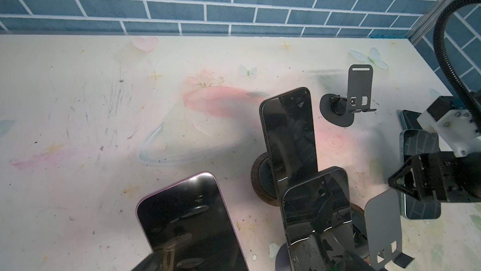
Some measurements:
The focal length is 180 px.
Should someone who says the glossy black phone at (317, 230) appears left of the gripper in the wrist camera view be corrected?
Yes

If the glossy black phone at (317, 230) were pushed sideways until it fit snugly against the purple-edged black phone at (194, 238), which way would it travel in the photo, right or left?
Left

